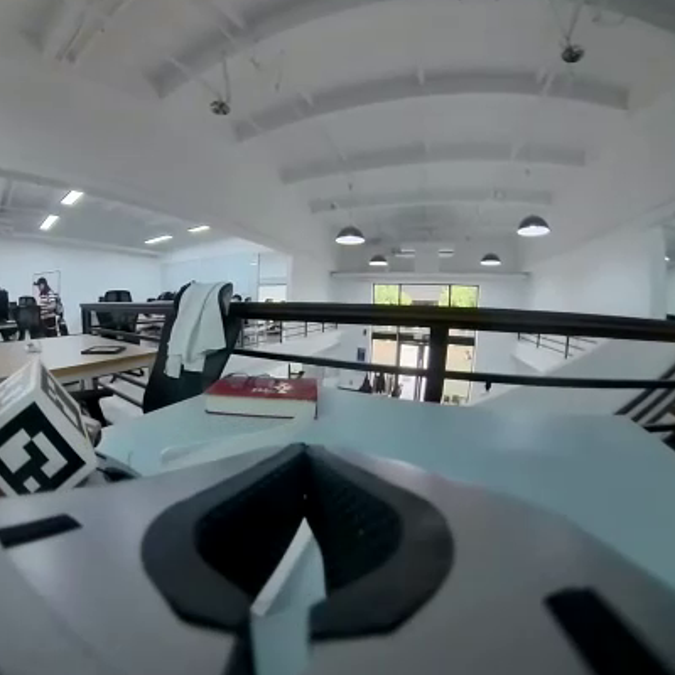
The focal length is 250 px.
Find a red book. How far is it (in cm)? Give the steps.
Position in the image: (264, 392)
Opposite edges: (204, 394), (316, 399)
Span in pixels = sqrt((316 - 204)**2 + (399 - 394)**2) = 112 px
True span ~ 27.0 cm
Depth = focal length * true span / span in pixels = 250 * 27.0 / 112 = 60.3 cm
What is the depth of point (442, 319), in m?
0.799
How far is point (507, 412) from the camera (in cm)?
56.4
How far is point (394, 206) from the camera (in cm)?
510.5
